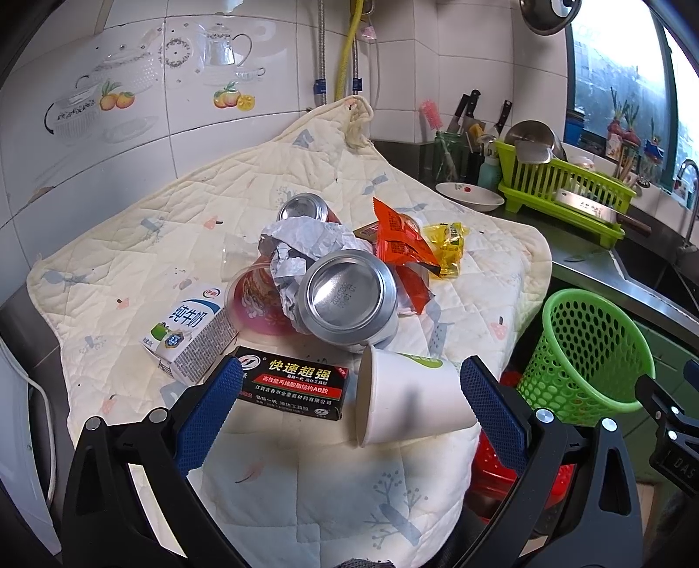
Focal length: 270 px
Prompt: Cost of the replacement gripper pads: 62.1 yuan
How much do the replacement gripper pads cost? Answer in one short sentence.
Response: The replacement gripper pads cost 62.1 yuan.

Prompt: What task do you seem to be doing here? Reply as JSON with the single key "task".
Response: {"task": "sorting or clearing up a pile of used packaging"}

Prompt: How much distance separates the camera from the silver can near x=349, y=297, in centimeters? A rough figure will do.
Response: 17

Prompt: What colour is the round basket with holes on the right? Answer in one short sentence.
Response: The round basket is green.

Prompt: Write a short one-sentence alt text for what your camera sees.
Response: A robot gripper faces a pile of empty cans, cartons and wrappers on a quilted cloth in a kitchen.

